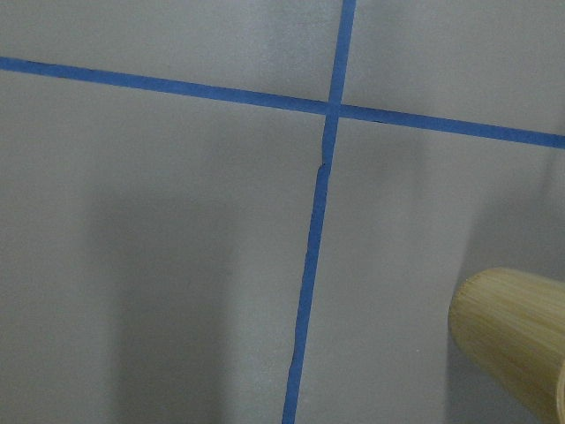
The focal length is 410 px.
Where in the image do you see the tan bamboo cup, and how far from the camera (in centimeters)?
(512, 336), 24.1 centimeters

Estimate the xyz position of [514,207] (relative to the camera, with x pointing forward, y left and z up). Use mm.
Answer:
(324, -185, 3)

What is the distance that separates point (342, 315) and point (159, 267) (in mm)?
150

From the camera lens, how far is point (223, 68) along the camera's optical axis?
31.6cm

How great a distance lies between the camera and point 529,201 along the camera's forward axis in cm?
32.4

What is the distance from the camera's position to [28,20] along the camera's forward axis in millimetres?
312

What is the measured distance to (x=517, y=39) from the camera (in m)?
0.32

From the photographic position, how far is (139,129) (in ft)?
1.04

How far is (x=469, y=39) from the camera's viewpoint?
318mm

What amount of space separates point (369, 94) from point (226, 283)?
0.19m

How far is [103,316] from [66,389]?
0.07 m

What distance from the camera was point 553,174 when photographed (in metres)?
0.32

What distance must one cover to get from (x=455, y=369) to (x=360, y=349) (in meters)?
0.08

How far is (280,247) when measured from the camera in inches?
12.72

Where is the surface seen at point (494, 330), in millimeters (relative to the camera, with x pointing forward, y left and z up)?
(258, -135, -76)
